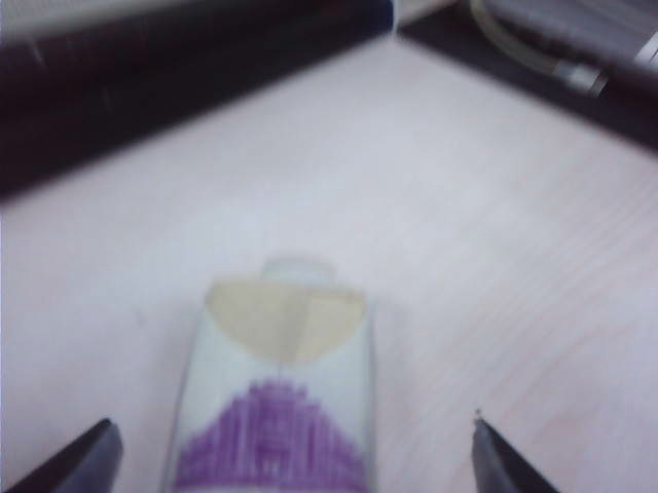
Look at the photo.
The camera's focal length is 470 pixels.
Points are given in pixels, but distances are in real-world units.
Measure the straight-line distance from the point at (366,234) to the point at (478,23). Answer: Somewhere around 22.8 centimeters.
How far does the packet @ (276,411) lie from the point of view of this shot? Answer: Its depth is about 11.5 centimeters.
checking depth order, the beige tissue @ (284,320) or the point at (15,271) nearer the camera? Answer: The beige tissue @ (284,320) is in front.
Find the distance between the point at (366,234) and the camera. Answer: Around 20.2 centimeters.
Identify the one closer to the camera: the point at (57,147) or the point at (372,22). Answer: The point at (57,147) is closest.
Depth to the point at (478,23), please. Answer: Depth: 34.0 centimeters.
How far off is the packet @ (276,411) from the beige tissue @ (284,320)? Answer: They're about 2.7 centimeters apart.
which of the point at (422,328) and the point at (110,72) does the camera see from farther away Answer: The point at (110,72), it's more distant.
